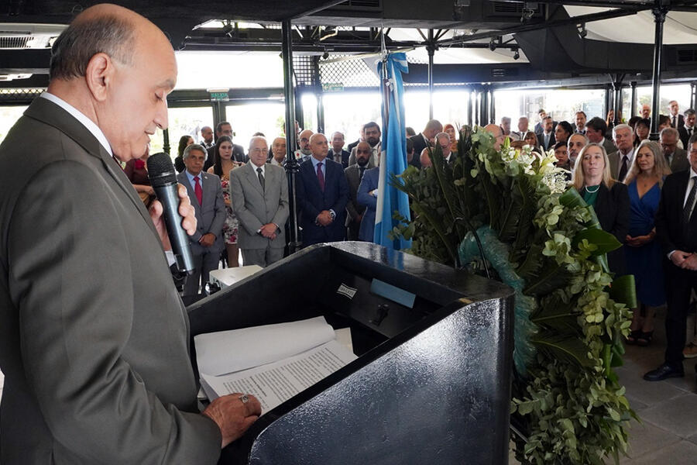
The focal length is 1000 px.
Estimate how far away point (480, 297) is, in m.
1.44
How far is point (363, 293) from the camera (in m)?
1.58
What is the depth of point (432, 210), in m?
1.74
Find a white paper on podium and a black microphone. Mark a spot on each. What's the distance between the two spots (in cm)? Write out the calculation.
White paper on podium: pixel (281, 376), depth ~ 148.3 cm
Black microphone: pixel (171, 208), depth ~ 157.7 cm
Offset in the image plane ~ 30.9 cm
Depth offset = 157.7 - 148.3 = 9.4 cm
Total distance = sqrt(offset in the image plane**2 + depth offset**2) = sqrt(30.9**2 + 9.4**2) = 32.3 cm
